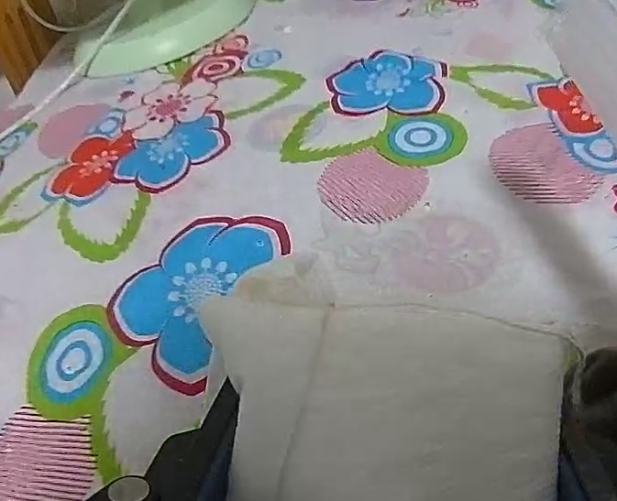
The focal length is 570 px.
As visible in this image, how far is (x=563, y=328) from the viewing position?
19.4cm

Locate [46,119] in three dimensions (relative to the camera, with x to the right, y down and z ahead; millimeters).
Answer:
(-210, -100, 405)

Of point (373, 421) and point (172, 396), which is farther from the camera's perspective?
point (172, 396)

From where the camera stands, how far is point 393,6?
0.426 meters

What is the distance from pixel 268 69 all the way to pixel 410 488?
0.343m

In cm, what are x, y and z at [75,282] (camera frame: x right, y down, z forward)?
(-11.7, 1.6, 26.5)

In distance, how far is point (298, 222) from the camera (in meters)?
0.263

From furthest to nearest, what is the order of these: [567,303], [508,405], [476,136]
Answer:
[476,136] > [567,303] > [508,405]

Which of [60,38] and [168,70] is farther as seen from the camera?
[60,38]

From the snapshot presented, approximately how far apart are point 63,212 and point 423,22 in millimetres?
285

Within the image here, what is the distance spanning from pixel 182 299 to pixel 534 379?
7.01 inches

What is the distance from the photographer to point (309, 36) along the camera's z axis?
40.8cm

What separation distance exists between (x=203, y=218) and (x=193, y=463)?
20.2 centimetres

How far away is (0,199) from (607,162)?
36.4 centimetres

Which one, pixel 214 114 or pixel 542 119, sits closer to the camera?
pixel 542 119

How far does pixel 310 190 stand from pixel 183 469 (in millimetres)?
203

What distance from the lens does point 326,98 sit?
1.106 ft

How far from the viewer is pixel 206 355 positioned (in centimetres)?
22.0

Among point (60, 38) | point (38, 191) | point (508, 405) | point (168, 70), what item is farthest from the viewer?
point (60, 38)

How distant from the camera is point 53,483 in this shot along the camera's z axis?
191 millimetres

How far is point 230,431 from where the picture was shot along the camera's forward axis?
0.315 feet

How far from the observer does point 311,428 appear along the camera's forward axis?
9.1cm

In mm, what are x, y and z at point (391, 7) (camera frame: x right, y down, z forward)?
(63, -196, 424)
